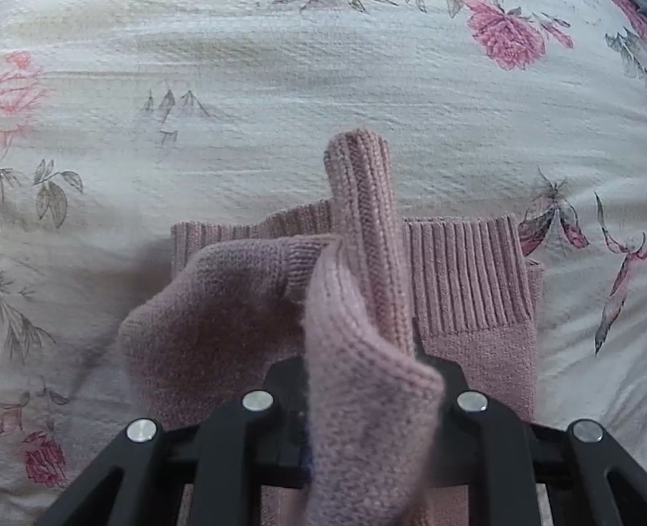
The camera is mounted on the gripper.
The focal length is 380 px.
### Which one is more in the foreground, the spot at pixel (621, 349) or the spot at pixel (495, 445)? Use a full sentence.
In the depth comparison of the spot at pixel (621, 349) and the spot at pixel (495, 445), the closer one is the spot at pixel (495, 445).

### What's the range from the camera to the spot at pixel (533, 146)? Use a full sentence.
In this image, the depth of the spot at pixel (533, 146) is roughly 0.266 m.

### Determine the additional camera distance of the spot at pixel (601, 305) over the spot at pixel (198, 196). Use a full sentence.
From the camera, the spot at pixel (601, 305) is more distant than the spot at pixel (198, 196) by 0.037 m.

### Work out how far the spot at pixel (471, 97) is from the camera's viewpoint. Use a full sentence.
The spot at pixel (471, 97) appears at a camera distance of 0.264 m.

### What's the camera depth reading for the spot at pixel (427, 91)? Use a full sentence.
The depth of the spot at pixel (427, 91) is 0.262 m.

